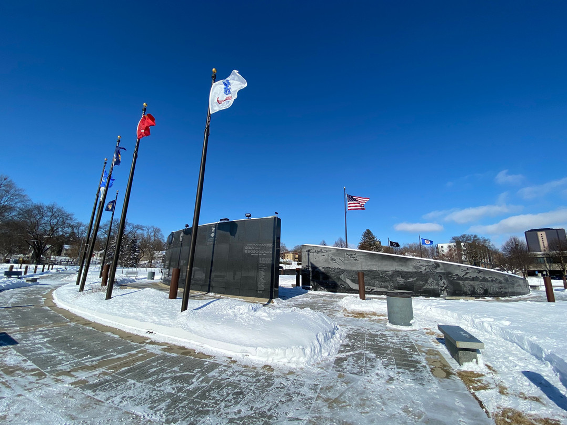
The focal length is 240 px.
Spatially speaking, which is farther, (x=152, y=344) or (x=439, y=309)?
(x=439, y=309)

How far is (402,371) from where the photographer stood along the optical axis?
4213 mm

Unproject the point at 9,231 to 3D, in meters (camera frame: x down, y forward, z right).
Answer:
(3.26, 40.30, -45.28)

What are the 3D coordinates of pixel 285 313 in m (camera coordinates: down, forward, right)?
(2.88, 6.87, 0.07)

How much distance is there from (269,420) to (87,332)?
5869 millimetres

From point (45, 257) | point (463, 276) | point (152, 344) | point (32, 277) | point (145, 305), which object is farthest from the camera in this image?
point (45, 257)

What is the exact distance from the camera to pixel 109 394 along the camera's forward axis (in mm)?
3191

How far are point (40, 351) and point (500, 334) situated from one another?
10281 millimetres

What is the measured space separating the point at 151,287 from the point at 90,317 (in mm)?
9428

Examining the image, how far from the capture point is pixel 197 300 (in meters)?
9.59

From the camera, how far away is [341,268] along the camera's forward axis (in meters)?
17.9

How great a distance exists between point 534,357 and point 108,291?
12.9 m

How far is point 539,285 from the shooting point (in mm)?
24624

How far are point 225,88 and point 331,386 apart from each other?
906 centimetres

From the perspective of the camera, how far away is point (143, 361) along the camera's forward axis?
434cm

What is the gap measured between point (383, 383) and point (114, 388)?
12.8ft

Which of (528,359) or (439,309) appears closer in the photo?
(528,359)

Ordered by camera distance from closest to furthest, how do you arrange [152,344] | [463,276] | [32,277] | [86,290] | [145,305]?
[152,344] < [145,305] < [86,290] < [463,276] < [32,277]

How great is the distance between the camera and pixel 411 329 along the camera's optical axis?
733cm

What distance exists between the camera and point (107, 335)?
5.84 meters

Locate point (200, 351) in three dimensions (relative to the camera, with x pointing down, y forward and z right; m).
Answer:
(2.85, 4.97, -1.70)

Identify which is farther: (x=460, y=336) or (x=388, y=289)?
(x=388, y=289)

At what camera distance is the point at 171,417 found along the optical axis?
275cm
